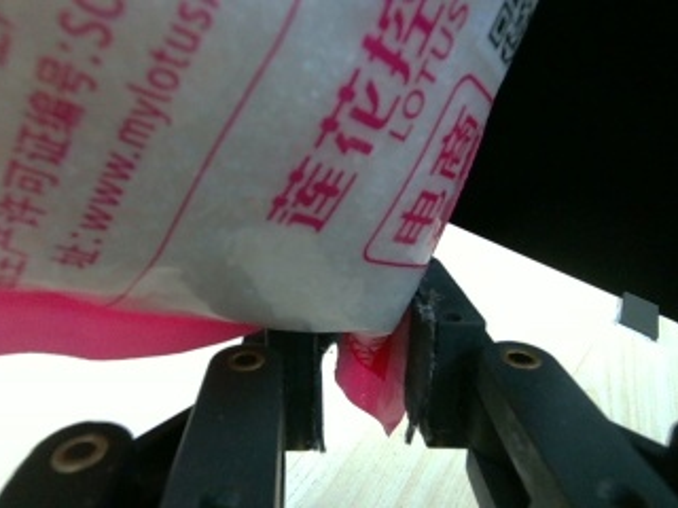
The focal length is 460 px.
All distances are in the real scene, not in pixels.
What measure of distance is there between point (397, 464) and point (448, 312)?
106 millimetres

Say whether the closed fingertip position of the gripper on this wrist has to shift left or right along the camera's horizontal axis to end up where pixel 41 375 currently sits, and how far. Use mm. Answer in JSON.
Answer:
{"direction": "left", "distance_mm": 110}

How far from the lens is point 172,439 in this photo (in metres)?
0.07

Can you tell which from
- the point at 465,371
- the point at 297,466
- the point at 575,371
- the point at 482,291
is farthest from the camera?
the point at 482,291

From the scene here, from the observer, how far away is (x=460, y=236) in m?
0.34

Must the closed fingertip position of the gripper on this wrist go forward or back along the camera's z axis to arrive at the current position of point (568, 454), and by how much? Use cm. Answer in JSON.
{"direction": "back", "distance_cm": 5.9}

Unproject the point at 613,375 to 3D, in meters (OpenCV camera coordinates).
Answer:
(0.138, 0.062, 0.237)

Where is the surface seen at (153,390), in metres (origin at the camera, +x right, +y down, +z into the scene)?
(-0.068, 0.050, 0.164)

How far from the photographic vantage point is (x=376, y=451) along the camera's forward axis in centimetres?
16.5

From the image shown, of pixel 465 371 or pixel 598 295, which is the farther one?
pixel 598 295

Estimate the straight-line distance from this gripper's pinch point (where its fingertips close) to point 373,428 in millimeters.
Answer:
83

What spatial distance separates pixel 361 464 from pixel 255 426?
0.380 feet

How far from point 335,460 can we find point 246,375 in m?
0.11

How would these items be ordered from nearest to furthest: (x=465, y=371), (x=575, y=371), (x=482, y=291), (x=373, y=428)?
(x=465, y=371) < (x=373, y=428) < (x=575, y=371) < (x=482, y=291)

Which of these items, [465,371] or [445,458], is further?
[445,458]

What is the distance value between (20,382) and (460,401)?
15.2 centimetres

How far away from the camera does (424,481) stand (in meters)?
0.16

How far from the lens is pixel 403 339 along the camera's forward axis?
8.6 centimetres

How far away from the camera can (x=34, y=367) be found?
0.16 m

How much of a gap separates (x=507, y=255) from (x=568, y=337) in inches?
3.30

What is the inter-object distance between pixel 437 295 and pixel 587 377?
18.6 centimetres

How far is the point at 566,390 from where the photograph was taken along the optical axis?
66 millimetres

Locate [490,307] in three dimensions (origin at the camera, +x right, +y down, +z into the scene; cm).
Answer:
(8.5, 3.0, 26.3)

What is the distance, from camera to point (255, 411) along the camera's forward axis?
0.196 ft

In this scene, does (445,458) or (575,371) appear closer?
(445,458)

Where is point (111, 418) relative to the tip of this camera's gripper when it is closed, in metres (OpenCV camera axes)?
(-0.081, 0.048, 0.036)

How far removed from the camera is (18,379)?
15.4cm
